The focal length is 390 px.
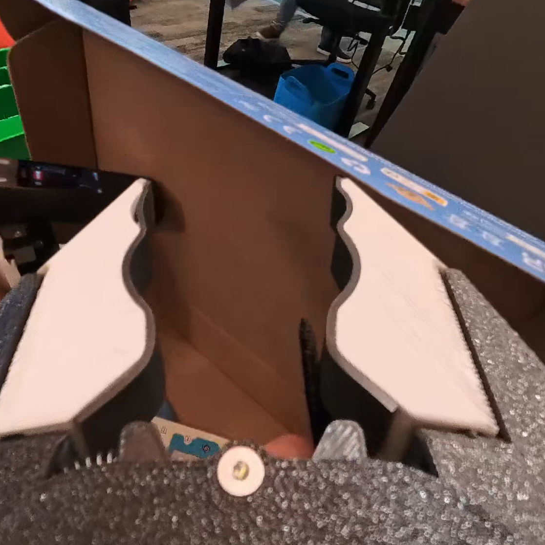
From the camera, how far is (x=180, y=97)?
0.213m

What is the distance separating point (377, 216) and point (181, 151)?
0.169 metres

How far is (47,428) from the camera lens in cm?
6.2

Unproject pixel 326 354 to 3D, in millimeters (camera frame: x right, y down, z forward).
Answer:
(10, 15, 78)

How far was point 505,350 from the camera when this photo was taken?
0.078 metres

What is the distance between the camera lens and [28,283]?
0.277 feet

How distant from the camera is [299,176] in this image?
0.668 feet

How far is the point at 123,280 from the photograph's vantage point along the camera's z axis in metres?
0.086

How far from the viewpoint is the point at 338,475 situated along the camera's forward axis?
5.6cm

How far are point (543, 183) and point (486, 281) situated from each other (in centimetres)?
14.6

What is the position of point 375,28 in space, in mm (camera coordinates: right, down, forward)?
(465, -1119, 1696)

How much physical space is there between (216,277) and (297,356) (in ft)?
0.261

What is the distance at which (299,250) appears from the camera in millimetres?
232

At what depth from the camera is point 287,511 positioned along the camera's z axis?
5.2 centimetres

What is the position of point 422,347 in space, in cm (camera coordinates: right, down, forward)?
(2.7, 1.3, 7.7)
